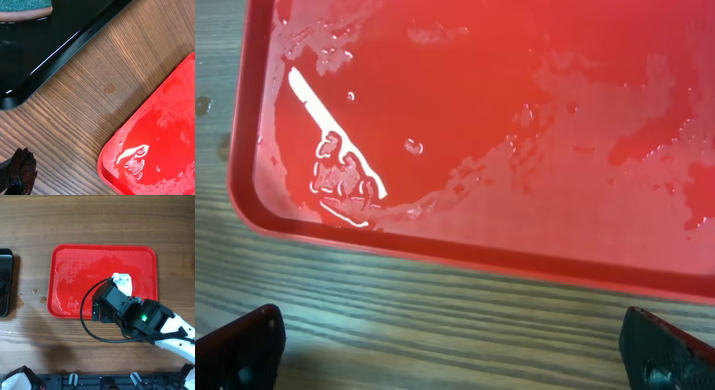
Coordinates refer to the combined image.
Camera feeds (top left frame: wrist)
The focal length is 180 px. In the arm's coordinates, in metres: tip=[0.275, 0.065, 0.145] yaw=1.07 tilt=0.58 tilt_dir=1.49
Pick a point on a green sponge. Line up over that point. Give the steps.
Green sponge: pixel (19, 10)
Where the gripper would land: (58, 98)
Error right in the picture ~ -0.034 m
Error up in the picture ~ 0.096 m
Picture right, in the arm's axes = (cos(yaw), sin(yaw)) = (cos(1.07), sin(1.07)) = (0.480, 0.877)
Picture up, in the arm's axes = (-sin(yaw), cos(yaw)) = (-0.877, 0.480)
Move = error right * picture right + error up * picture up = -0.034 * (0.480, 0.877) + 0.096 * (-0.877, 0.480) = (-0.101, 0.016) m
Target = tip + move = (0.275, 0.065) + (-0.101, 0.016) = (0.174, 0.081) m
Length of the move = sqrt((-0.101)**2 + 0.016**2) = 0.102 m
Lined up before the move (within 0.02 m)? 0.102 >= 0.02, so no
